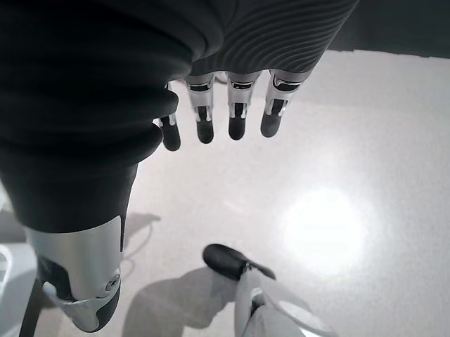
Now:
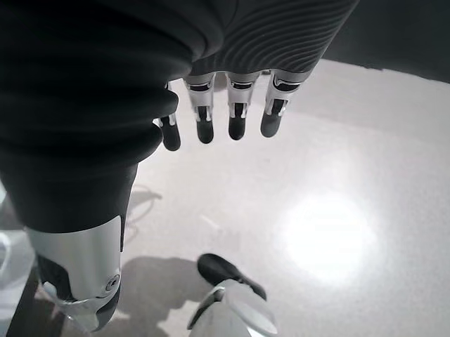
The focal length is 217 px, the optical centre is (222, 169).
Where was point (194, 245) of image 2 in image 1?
[197, 239]
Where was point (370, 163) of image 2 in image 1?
[354, 137]
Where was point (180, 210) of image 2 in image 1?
[179, 206]
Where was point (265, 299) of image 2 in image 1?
[274, 279]
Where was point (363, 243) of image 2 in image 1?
[360, 213]
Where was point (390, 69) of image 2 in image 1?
[359, 50]
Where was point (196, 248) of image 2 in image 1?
[200, 242]
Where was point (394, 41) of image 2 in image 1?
[359, 25]
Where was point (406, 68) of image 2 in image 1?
[373, 47]
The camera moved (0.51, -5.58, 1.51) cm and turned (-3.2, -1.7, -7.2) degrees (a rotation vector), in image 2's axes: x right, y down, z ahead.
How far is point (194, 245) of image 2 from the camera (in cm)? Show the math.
In image 1: (197, 239)
Lens distortion: small
Without the rotation = (197, 239) rotated by (3.2, 1.7, 7.2) degrees = (196, 222)
Parallax in y = 222 - 245 = -23 px
Pixels from centre = 222 - 169 = 53 px
Depth = (focal length * move down - pixels from centre * move ahead) / parallax = (217 * (-5.58) - 53 * 1.51) / (-23) = (-1210.86 - 80.03) / (-23) = -1290.89 / (-23) = 56.1 cm
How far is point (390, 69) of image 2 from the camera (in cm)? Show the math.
In image 1: (359, 50)
Lens distortion: small
Without the rotation = (359, 50) rotated by (3.2, 1.7, 7.2) degrees = (388, 51)
Parallax in y = 51 - 69 = -18 px
Pixels from centre = 51 - 169 = -118 px
Depth = (focal length * move down - pixels from centre * move ahead) / parallax = (217 * (-5.58) - (-118) * 1.51) / (-18) = (-1210.86 - (-178.18)) / (-18) = -1032.68 / (-18) = 57.4 cm
